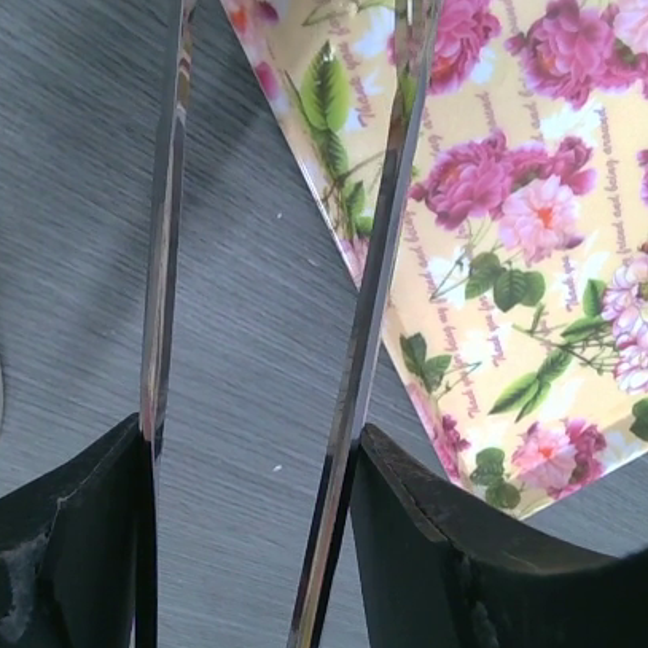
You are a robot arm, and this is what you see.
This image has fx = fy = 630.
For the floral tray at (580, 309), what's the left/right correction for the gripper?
13 cm right
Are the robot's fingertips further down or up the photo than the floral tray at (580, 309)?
down
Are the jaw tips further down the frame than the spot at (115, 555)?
no
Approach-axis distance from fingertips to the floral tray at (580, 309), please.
about 9 cm
